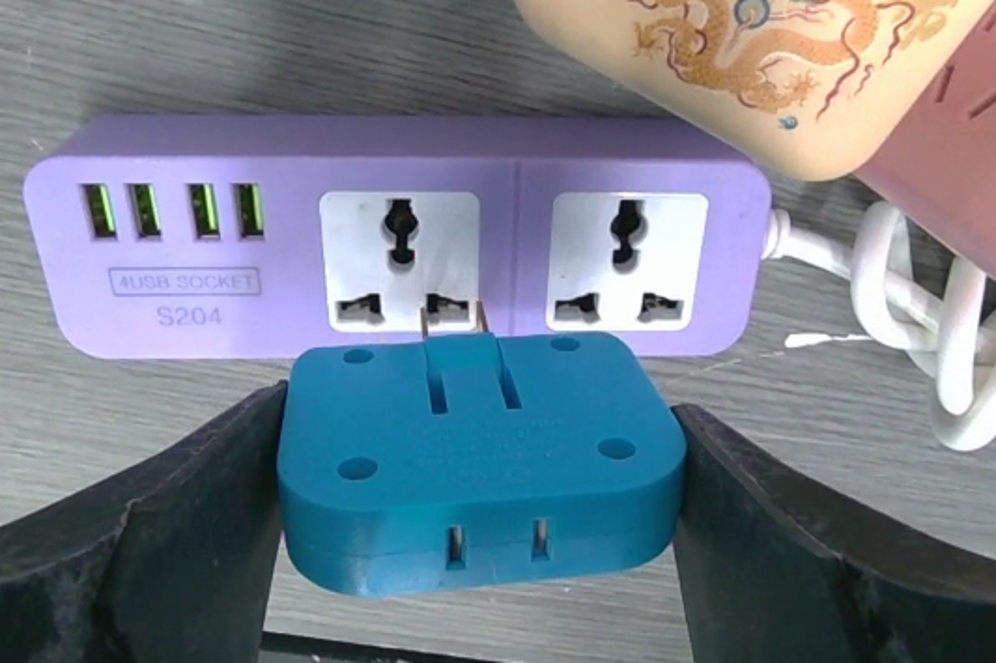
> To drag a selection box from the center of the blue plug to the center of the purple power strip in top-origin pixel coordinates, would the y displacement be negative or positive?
negative
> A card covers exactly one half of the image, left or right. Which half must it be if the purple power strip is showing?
right
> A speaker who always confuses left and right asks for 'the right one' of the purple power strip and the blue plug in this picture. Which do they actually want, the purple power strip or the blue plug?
the purple power strip
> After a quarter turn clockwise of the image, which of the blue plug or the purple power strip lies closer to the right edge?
the purple power strip
